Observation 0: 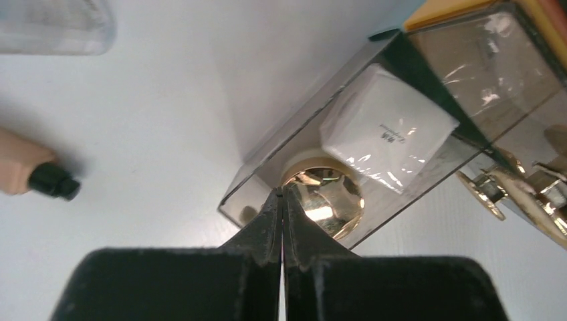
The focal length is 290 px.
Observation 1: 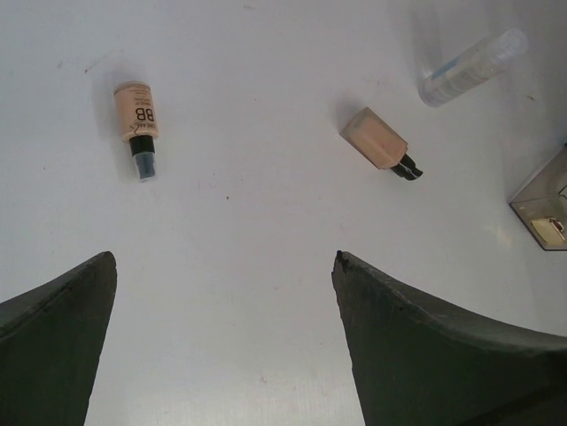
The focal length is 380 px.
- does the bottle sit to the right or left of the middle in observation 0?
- Left.
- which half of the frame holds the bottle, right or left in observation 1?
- Right.
